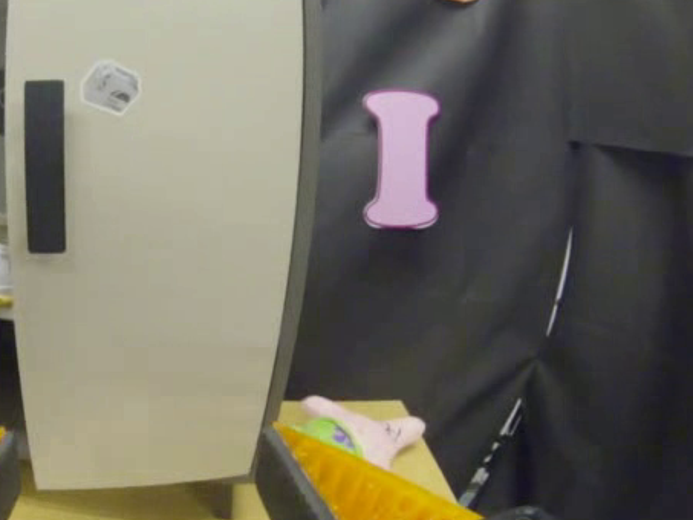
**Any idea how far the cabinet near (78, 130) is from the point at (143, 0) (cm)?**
13.3 centimetres.

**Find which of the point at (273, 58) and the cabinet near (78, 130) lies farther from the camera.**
The point at (273, 58).

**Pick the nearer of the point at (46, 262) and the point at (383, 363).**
The point at (46, 262).

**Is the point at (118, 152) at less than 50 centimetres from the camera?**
Yes.

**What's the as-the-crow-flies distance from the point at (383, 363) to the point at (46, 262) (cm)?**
90.3 centimetres.

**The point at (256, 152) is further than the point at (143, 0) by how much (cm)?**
8.3 centimetres.

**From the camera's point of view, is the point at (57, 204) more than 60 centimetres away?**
No.

